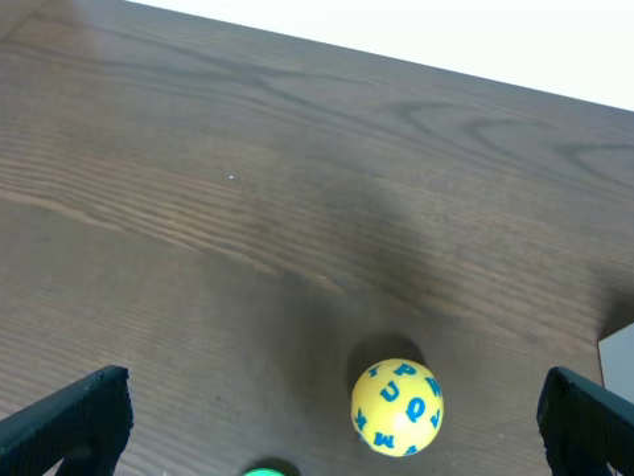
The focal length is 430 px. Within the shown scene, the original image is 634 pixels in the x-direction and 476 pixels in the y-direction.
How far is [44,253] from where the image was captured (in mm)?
402

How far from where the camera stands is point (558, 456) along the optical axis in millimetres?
90

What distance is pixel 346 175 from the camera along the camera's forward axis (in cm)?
46.1

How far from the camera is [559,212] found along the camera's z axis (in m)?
0.442

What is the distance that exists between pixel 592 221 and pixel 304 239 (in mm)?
301

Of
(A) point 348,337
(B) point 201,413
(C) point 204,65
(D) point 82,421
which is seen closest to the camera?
(D) point 82,421

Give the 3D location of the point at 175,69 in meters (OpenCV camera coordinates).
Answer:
(-0.179, -0.212, 0.544)

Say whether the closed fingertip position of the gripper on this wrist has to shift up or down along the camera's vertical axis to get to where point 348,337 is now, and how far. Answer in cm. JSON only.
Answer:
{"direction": "down", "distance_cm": 5.1}

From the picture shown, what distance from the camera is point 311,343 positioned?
36.5 centimetres

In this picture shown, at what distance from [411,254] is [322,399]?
0.159 m

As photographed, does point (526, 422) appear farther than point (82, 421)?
Yes

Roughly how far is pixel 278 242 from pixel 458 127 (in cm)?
26.1

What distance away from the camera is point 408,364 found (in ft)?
0.987

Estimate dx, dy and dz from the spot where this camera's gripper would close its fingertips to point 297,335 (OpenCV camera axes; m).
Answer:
(-0.018, 0.049, 0.273)

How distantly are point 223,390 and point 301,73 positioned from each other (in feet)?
1.286

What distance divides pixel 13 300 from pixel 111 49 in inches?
13.79

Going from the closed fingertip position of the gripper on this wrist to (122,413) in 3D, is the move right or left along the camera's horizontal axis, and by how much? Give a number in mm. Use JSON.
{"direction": "left", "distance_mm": 45}

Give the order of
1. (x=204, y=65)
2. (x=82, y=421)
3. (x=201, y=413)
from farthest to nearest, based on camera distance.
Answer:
1. (x=204, y=65)
2. (x=201, y=413)
3. (x=82, y=421)

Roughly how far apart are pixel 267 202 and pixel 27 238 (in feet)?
0.750

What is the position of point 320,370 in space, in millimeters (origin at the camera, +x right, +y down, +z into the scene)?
(3, 109, 353)

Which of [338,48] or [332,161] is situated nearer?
[332,161]

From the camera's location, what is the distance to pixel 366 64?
1.832ft

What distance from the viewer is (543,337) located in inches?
14.62

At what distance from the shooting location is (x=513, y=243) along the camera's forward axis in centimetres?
42.1

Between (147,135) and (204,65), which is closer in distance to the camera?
(147,135)

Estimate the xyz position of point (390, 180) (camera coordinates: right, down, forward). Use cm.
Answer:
(7.9, -6.2, 45.9)

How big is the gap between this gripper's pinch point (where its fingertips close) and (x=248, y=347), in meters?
0.279
